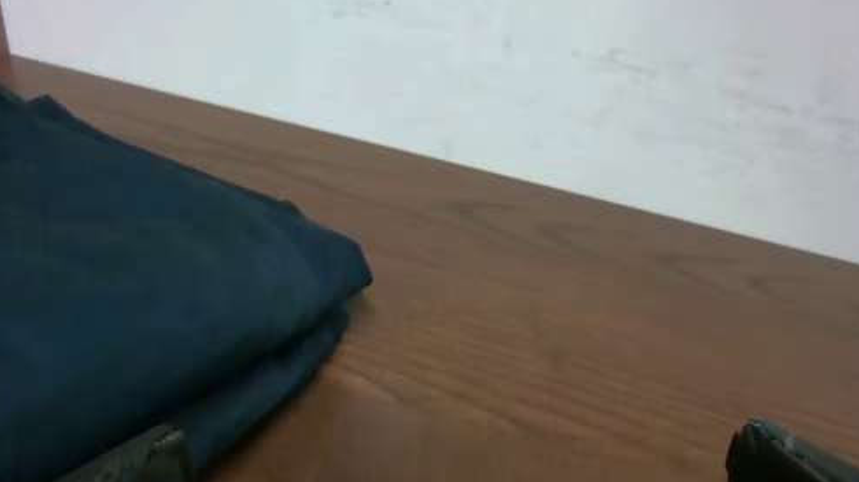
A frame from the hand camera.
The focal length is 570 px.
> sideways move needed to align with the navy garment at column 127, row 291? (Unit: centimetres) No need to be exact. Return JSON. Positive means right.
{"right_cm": -12}
